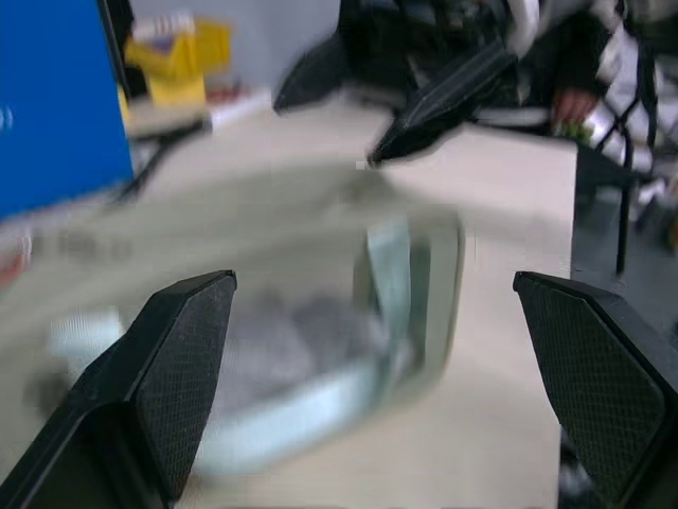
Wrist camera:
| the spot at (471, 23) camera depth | 18.5 centimetres |
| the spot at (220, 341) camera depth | 9.2 centimetres |
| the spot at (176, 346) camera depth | 6.9 centimetres |
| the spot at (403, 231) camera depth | 21.5 centimetres |
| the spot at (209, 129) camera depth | 70.1 centimetres |
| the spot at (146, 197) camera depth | 52.1 centimetres |
